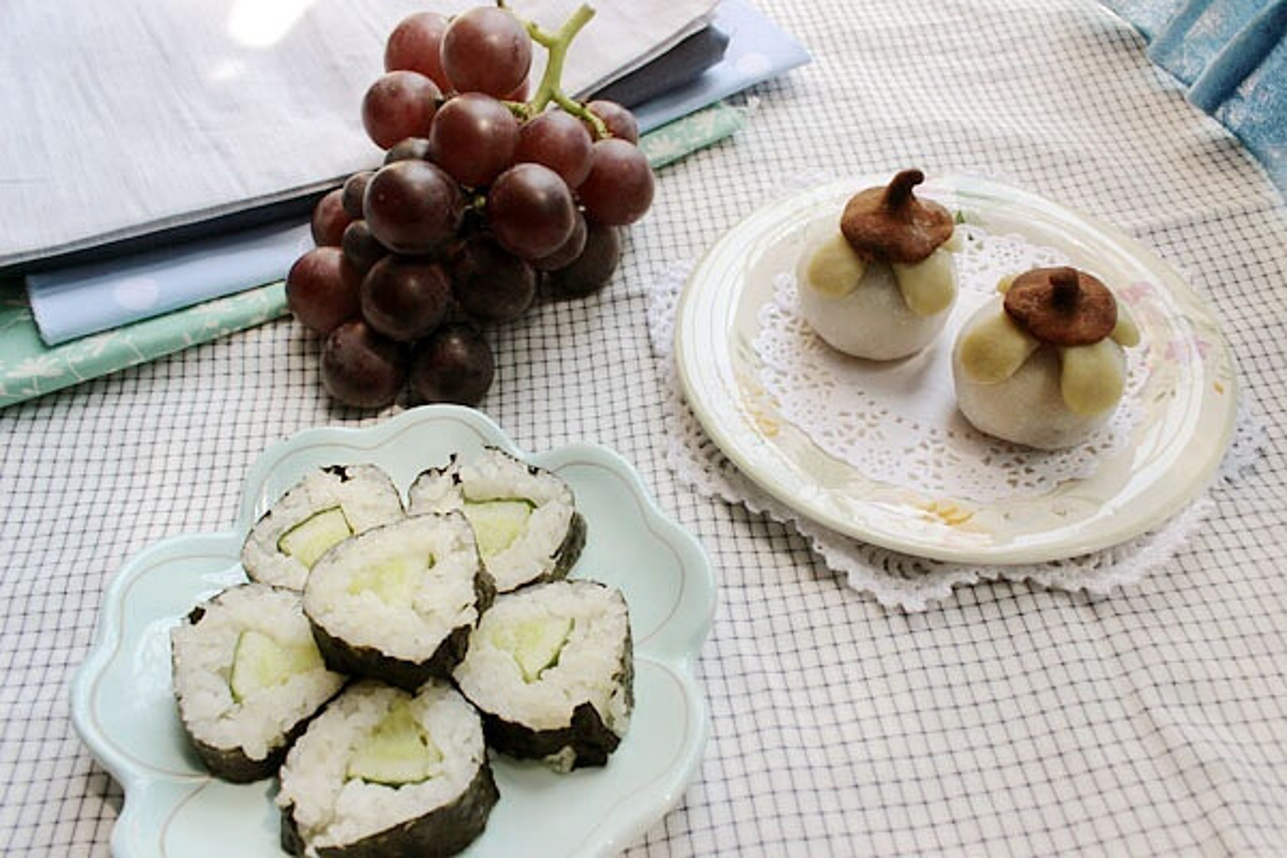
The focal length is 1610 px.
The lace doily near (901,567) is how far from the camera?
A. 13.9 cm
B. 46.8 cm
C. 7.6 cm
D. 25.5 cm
B
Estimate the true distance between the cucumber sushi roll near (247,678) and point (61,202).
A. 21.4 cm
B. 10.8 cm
A
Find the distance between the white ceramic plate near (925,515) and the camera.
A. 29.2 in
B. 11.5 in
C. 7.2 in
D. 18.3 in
D
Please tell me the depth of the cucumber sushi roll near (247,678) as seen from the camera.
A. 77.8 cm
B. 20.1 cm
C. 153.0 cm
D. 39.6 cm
D
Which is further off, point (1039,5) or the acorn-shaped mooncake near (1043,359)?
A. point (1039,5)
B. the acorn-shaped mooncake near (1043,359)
A
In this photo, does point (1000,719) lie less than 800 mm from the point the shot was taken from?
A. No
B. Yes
B
